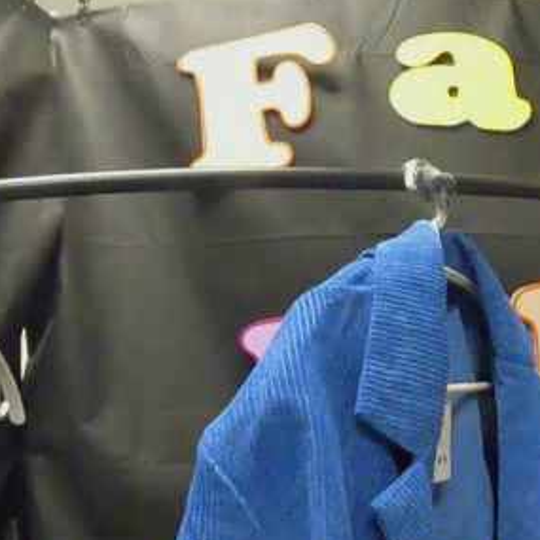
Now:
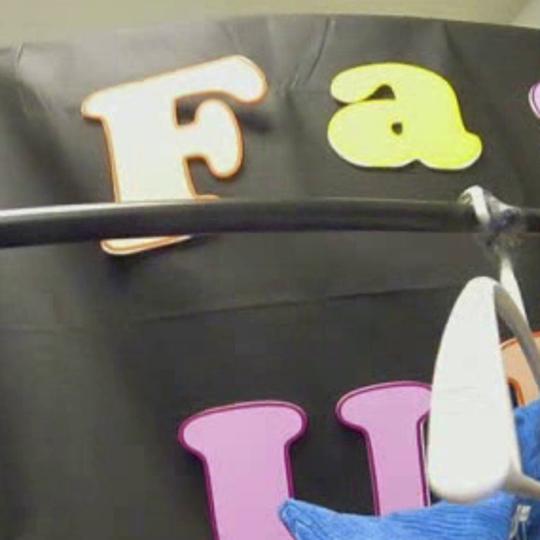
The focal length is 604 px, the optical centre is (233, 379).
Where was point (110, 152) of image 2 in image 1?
[200, 102]
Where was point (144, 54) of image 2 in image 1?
[236, 16]
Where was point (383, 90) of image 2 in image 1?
[444, 56]
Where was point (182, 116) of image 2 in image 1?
[262, 74]
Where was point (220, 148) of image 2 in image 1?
[292, 103]
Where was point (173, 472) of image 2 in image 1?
[231, 369]
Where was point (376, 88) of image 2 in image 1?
[437, 54]
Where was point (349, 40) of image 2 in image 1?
[419, 10]
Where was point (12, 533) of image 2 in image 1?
[93, 410]
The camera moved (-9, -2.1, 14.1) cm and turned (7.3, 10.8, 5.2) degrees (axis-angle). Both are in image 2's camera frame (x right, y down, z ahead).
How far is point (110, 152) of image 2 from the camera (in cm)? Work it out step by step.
In image 1: (200, 102)
Lens distortion: too large to triangulate
Estimated depth ≈ 76.5 cm
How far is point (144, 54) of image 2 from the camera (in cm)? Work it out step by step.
In image 1: (236, 16)
Lens distortion: too large to triangulate
Estimated depth ≈ 81.7 cm
